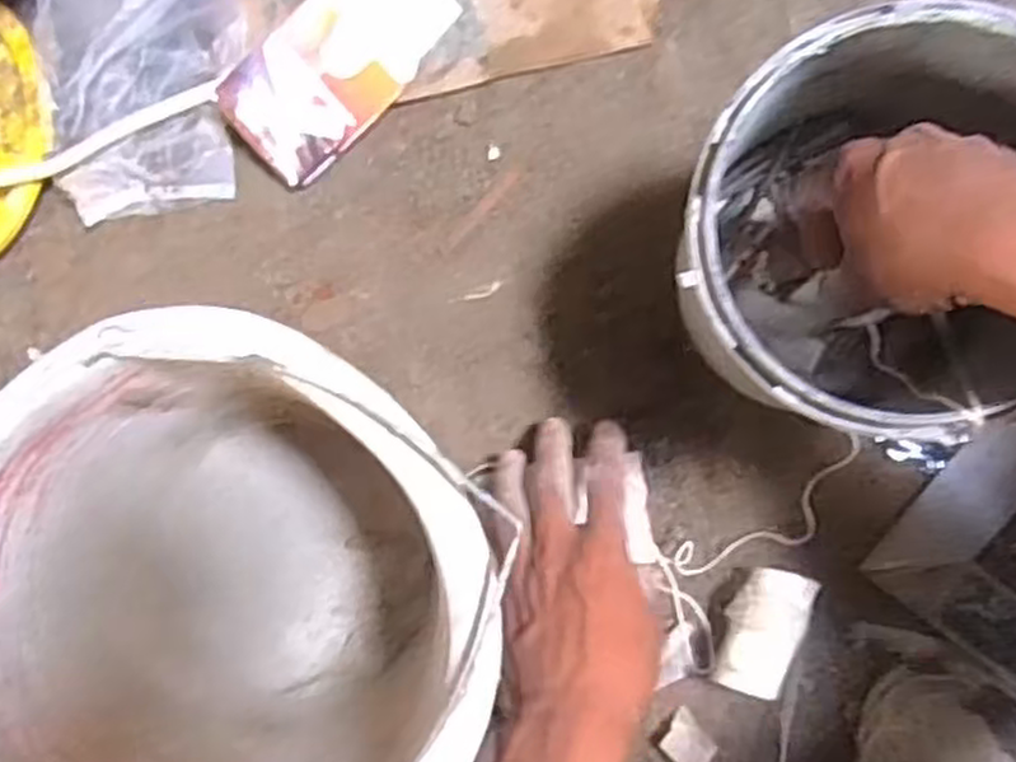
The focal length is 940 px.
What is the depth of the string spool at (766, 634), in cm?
49.0
